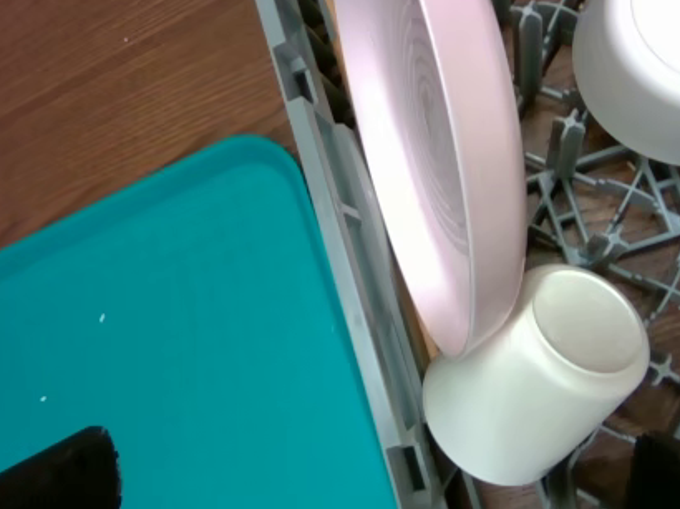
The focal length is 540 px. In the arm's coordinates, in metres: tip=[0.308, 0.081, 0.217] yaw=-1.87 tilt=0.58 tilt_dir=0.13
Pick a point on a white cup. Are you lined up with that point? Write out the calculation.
White cup: pixel (521, 397)
Going straight down, the gripper lands at: (455, 376)
Offset right in the picture ≈ 0.026 m
Offset up in the picture ≈ -0.005 m
Picture right, in the arm's axes = (cos(yaw), sin(yaw)) = (cos(-1.87), sin(-1.87)) = (-0.295, -0.956)
Picture up, in the arm's axes = (-sin(yaw), cos(yaw)) = (0.956, -0.295)
Move = offset right · picture right + offset up · picture up = 0.026 · (-0.295, -0.956) + (-0.005) · (0.956, -0.295) = (-0.012, -0.023) m
Goal = tip + move = (0.308, 0.081) + (-0.012, -0.023) = (0.296, 0.058) m
Distance to move = √((-0.012)² + (-0.023)²) = 0.026 m
Lined up (within 0.02 m)? 0.026 ≥ 0.02, so no
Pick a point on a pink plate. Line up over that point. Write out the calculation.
Pink plate: pixel (427, 128)
Going straight down, the gripper lands at: (455, 376)
Offset right in the picture ≈ -0.014 m
Offset up in the picture ≈ 0.108 m
Picture right, in the arm's axes = (cos(yaw), sin(yaw)) = (cos(-1.87), sin(-1.87)) = (-0.295, -0.956)
Picture up, in the arm's axes = (-sin(yaw), cos(yaw)) = (0.956, -0.295)
Move = offset right · picture right + offset up · picture up = -0.014 · (-0.295, -0.956) + 0.108 · (0.956, -0.295) = (0.107, -0.018) m
Goal = tip + move = (0.308, 0.081) + (0.107, -0.018) = (0.415, 0.063) m
Distance to move = √(0.107² + (-0.018)²) = 0.109 m
Lined up already (within 0.02 m)? 0.109 ≥ 0.02, so no
